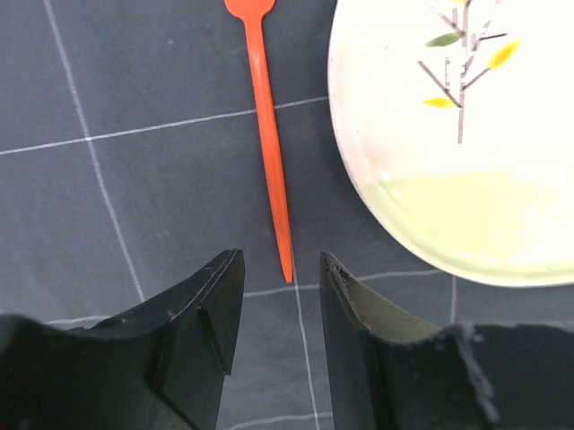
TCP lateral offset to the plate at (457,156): 8 centimeters right
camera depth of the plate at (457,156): 17 centimeters
